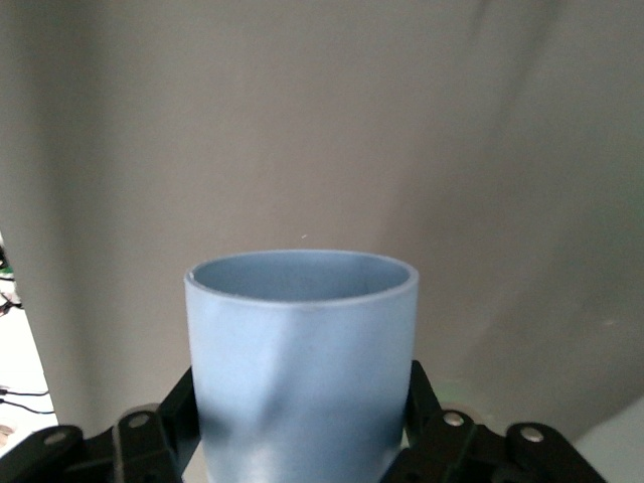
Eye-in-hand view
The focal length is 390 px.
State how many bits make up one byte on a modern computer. eight bits
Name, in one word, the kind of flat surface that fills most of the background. Wall
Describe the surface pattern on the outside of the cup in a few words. plain, with soft shadows
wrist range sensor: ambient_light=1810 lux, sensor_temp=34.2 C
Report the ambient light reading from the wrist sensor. 1810 lux
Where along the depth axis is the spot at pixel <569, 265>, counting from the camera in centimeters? 58.4
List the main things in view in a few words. cup, black gripper fingers, black cables
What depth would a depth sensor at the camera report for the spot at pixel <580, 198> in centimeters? 51.9
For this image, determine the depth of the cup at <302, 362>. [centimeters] 10.1
